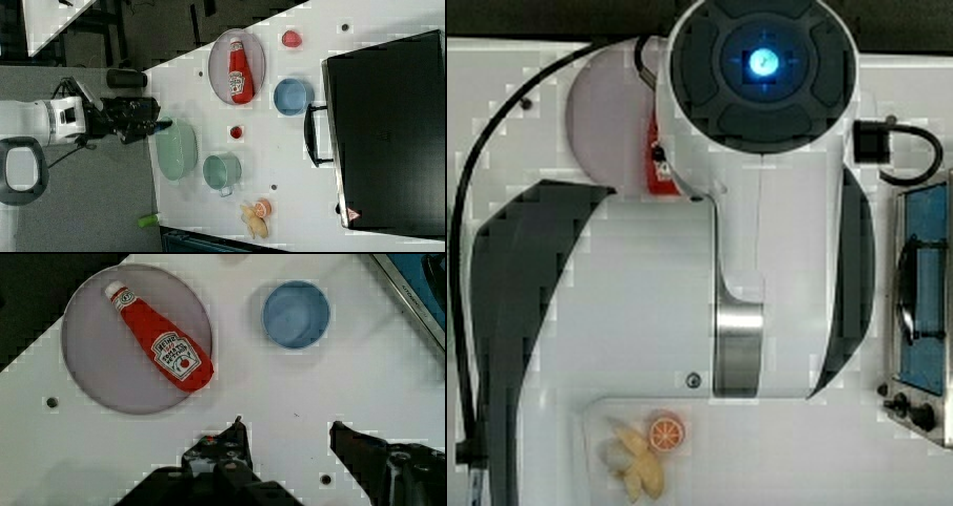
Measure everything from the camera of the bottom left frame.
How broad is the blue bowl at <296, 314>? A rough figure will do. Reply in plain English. In reality, the blue bowl at <296, 314> is 11 cm wide.
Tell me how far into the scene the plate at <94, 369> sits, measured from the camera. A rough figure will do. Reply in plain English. The camera is separated from the plate at <94, 369> by 55 cm.
